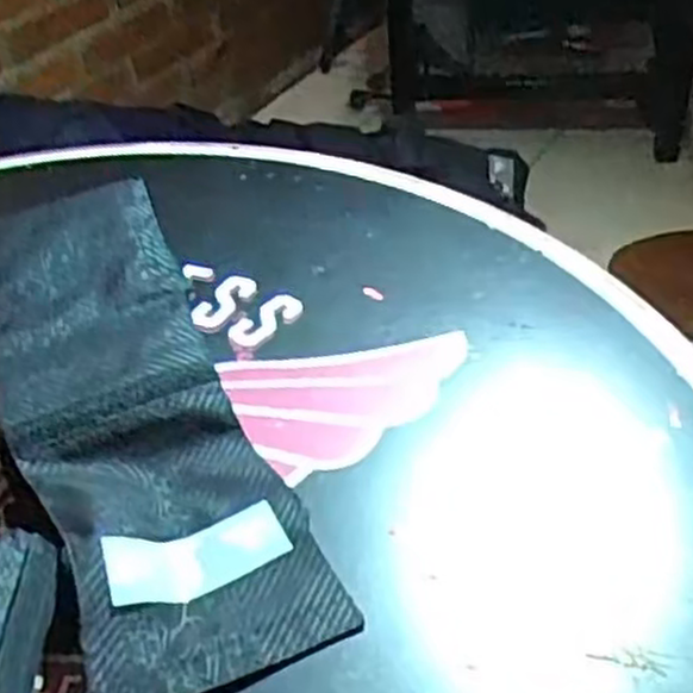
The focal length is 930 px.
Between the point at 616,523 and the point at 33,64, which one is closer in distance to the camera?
the point at 616,523

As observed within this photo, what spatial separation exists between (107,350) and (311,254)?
193mm

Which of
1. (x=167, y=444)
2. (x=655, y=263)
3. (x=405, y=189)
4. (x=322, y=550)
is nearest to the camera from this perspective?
(x=322, y=550)

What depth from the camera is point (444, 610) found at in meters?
0.478

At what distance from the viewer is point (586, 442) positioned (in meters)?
0.558

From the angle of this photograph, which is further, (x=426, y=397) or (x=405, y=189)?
(x=405, y=189)

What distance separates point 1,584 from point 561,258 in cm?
43.7

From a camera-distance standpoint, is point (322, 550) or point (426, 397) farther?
point (426, 397)

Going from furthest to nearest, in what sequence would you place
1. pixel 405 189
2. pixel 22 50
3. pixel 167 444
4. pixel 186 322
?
pixel 22 50
pixel 405 189
pixel 186 322
pixel 167 444

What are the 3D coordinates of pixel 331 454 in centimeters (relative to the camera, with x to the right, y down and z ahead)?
(-0.9, 6.6, 57.1)

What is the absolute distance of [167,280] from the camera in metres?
0.652

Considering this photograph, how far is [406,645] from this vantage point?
46.5cm

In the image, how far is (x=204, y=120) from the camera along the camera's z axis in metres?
1.521

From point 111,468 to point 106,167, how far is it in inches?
15.92

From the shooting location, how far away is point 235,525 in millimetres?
531

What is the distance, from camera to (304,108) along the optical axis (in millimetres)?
2170

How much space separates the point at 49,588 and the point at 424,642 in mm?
189

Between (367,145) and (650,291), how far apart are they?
47.1 centimetres

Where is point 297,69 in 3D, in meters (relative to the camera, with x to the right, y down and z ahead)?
(-0.119, -0.668, 2.261)

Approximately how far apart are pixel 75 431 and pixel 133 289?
12.4 centimetres

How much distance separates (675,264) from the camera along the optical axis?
1405 millimetres

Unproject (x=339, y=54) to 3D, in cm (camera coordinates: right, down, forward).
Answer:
(-1.5, -68.5, 219.7)

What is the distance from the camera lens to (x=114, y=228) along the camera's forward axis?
676 mm
